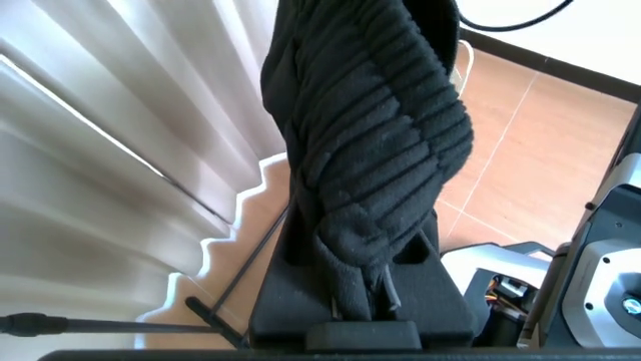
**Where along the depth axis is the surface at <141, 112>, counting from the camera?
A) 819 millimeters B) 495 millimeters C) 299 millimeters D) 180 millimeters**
A) 819 millimeters

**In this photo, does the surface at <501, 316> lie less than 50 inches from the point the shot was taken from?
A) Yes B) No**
A) Yes

